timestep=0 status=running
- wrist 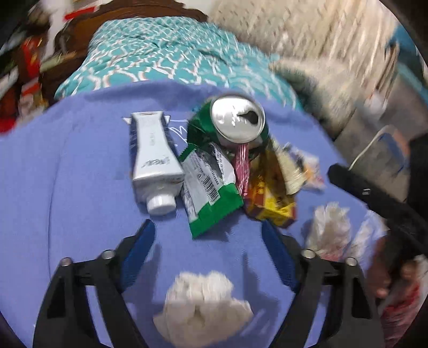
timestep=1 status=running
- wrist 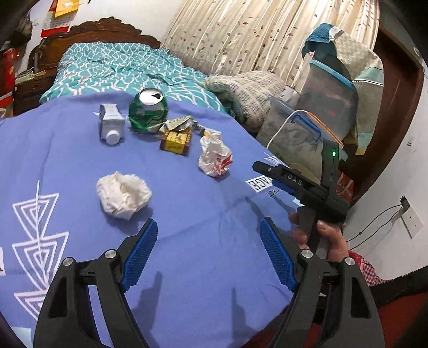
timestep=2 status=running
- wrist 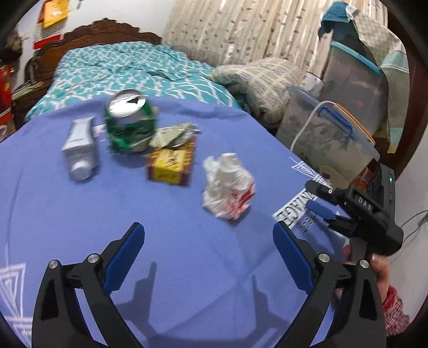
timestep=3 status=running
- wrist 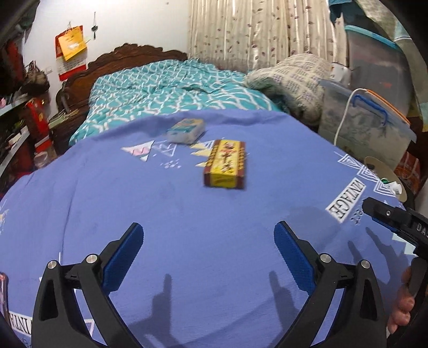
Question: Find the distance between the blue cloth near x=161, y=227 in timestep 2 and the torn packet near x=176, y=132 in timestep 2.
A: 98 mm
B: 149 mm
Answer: B: 149 mm

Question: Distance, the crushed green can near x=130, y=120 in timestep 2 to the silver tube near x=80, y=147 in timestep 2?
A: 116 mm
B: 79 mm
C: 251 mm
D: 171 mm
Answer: B: 79 mm

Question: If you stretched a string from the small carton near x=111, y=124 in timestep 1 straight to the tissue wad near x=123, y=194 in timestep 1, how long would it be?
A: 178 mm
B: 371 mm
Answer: A: 178 mm

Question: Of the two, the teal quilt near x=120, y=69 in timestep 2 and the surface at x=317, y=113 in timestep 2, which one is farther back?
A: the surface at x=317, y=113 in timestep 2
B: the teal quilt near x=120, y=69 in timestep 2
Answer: B: the teal quilt near x=120, y=69 in timestep 2

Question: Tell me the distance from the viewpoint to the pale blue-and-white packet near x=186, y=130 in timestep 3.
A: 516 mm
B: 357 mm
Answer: B: 357 mm

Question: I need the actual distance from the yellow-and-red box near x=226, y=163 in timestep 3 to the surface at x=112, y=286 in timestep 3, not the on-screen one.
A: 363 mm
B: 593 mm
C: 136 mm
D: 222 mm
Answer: D: 222 mm

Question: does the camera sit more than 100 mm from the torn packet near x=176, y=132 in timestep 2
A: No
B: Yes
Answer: B: Yes

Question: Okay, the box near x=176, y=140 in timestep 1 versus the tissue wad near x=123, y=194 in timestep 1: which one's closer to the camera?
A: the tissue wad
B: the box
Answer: A: the tissue wad

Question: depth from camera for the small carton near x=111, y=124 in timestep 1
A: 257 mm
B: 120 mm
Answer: A: 257 mm

